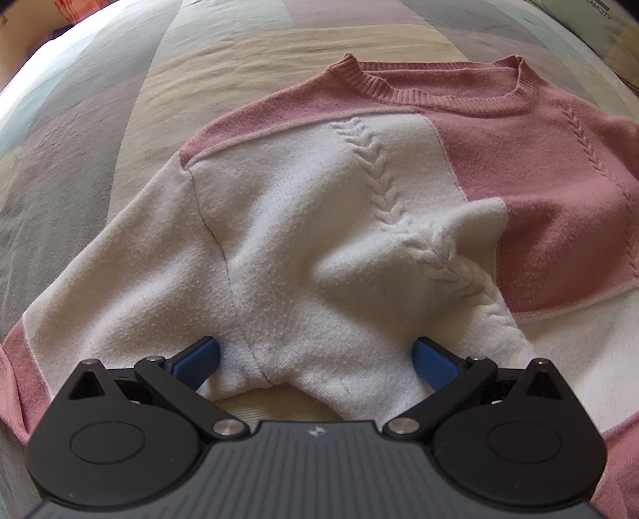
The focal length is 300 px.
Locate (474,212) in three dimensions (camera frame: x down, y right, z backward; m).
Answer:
(-0.029, 0.078, -0.132)

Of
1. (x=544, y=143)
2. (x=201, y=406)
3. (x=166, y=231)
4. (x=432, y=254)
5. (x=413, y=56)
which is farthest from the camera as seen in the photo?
(x=413, y=56)

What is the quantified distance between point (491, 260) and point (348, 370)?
96 mm

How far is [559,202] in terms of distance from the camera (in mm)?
135

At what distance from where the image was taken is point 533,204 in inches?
5.28

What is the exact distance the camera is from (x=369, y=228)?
0.527ft

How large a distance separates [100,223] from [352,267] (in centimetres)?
17.8

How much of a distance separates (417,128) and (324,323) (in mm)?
143

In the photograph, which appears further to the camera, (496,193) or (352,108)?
(352,108)

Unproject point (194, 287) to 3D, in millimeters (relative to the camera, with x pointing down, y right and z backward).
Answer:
(9, -62, -142)

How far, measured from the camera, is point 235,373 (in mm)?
136

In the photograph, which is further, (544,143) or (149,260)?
(544,143)

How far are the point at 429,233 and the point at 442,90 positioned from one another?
0.165 metres

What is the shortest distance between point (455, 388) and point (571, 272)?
0.133 metres

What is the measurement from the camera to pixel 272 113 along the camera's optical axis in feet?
0.621

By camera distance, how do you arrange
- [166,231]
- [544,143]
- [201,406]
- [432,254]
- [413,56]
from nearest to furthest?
[201,406] < [432,254] < [166,231] < [544,143] < [413,56]

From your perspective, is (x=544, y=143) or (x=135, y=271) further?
(x=544, y=143)

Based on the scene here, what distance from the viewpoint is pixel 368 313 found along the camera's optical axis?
0.142 metres

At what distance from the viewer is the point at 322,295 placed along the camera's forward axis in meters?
0.147

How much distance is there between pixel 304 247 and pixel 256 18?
0.327 metres

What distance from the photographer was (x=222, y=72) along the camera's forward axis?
0.221 metres

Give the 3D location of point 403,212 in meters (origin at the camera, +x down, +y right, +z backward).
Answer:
(-0.033, 0.050, -0.168)

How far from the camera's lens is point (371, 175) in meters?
0.171
